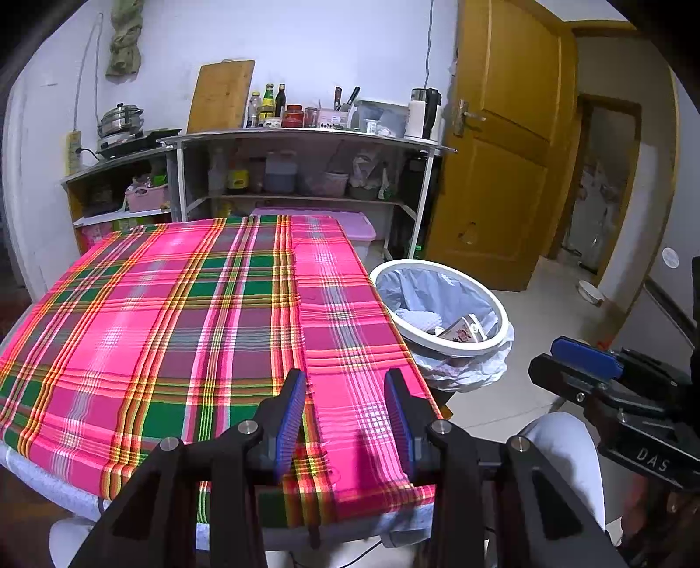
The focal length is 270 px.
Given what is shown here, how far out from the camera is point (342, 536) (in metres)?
0.132

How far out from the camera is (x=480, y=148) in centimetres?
98.9

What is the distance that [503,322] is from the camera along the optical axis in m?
0.378

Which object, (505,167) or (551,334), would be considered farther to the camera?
(551,334)

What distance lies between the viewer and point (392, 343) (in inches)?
10.75

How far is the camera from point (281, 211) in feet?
3.885

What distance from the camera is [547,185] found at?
1.099 meters

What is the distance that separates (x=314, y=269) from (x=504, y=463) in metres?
0.348

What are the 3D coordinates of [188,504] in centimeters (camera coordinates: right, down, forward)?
(-4.4, 5.6, 4.9)

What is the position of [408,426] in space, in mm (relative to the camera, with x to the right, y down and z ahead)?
(20, 39, 79)

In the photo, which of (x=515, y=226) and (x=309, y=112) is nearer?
(x=309, y=112)

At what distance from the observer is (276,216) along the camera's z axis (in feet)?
1.813

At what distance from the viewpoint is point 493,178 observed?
108.4cm

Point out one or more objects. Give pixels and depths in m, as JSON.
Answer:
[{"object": "white-rimmed trash bin", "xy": [499, 306], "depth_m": 0.417}, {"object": "small printed carton", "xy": [464, 330], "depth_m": 0.389}, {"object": "wooden door", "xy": [499, 175], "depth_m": 1.073}]

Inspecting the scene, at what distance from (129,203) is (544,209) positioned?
213.8 cm

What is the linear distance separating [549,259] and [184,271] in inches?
122.74

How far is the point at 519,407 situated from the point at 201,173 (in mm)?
1707

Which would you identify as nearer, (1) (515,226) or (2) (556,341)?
(2) (556,341)
